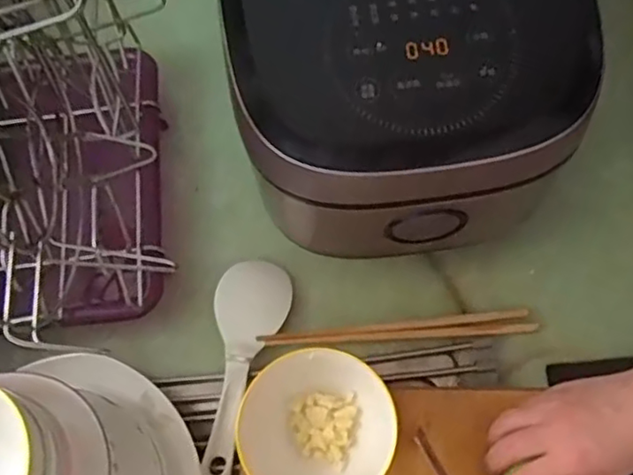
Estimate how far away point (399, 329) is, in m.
0.548
